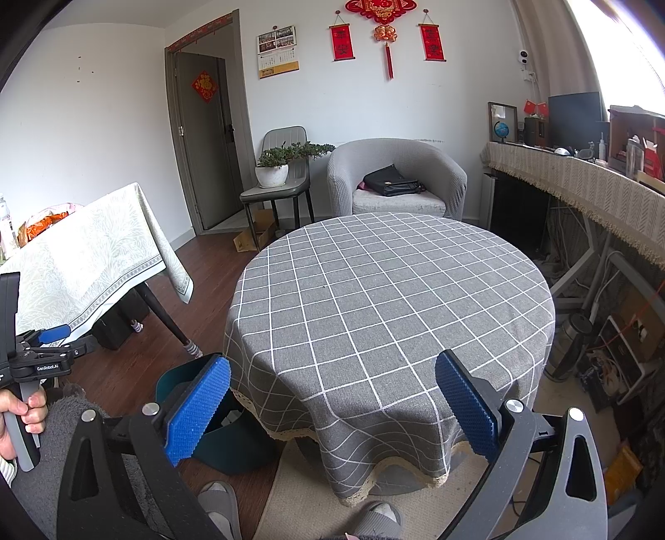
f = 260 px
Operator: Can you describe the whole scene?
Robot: This is a room with a round, cloth-covered table in the middle, with an armchair, a chair and a cluttered desk around it. Red decorations and a calendar hang on the white walls, and a door stands at the back. Two gripper jaws reach in from the bottom of the view, and a hand holds another device at the left.
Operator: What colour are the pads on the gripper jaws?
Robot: Blue
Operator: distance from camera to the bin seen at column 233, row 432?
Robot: Looks like 1.4 feet.
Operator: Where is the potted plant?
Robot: The potted plant is on the seat of the grey chair next to the armchair.
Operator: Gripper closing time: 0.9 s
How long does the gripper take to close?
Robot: The gripper takes 0.9 s to close.
